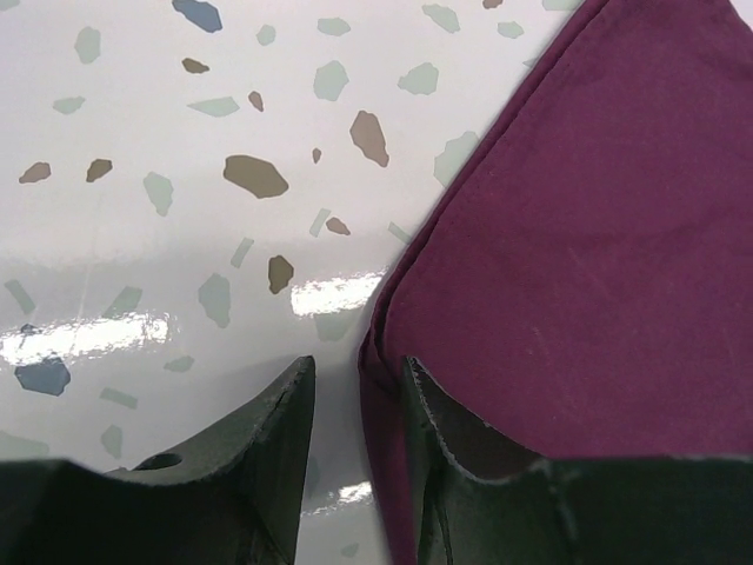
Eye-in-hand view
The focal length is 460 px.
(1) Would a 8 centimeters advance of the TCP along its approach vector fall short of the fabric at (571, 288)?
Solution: no
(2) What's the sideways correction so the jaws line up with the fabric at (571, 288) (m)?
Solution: 0.082 meters to the right
